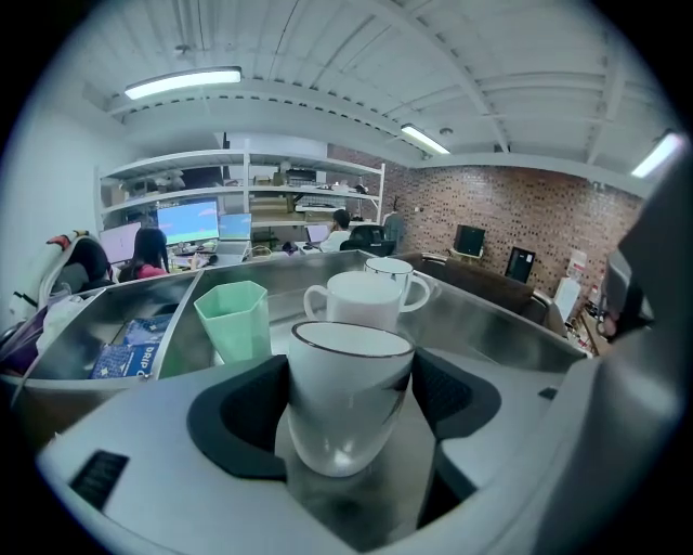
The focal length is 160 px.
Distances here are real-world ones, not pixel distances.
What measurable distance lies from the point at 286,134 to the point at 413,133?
198.1cm

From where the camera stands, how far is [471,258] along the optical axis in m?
2.899

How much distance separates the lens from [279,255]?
193.8cm

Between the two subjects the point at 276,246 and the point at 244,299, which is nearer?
the point at 244,299

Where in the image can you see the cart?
[509,348]

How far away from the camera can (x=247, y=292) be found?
0.541 ft

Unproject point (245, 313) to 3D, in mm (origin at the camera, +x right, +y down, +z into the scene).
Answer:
(-83, 32, 117)

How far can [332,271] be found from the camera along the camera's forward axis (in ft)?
1.214

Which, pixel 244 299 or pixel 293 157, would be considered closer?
pixel 244 299

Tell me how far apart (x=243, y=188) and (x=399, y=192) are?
13.386 feet

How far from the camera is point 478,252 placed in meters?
2.549

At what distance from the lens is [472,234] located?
2.502m

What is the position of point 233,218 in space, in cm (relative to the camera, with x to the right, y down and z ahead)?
(-99.0, -48.3, 120.6)

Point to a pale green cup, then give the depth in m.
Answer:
(236, 320), 0.114 m

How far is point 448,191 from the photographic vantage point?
311.5cm

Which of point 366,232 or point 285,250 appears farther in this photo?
point 285,250

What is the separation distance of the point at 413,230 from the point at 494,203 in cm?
210.3

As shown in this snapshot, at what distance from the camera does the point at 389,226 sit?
179.83 inches

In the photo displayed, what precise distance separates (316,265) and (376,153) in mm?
3672
